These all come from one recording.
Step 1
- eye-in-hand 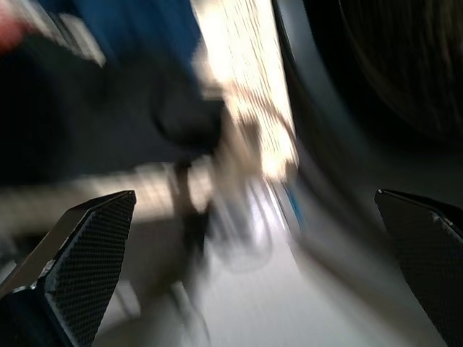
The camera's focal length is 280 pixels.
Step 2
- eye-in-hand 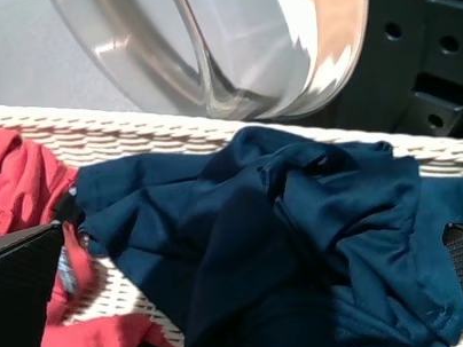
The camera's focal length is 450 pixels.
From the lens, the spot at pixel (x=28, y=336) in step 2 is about 8.3cm away.
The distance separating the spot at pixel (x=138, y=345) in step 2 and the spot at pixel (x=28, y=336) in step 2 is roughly 17.6cm.
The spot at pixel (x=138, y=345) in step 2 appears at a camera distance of 24.5cm.
